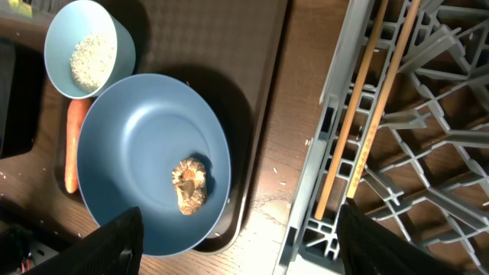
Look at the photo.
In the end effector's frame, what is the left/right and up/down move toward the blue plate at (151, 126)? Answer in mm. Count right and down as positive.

[-117, 49]

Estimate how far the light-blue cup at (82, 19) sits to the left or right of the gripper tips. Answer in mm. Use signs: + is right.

-209

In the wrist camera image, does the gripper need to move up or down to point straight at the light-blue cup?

up

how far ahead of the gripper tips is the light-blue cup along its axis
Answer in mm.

278

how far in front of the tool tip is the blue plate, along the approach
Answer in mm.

221

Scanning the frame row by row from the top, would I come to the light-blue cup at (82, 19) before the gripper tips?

yes

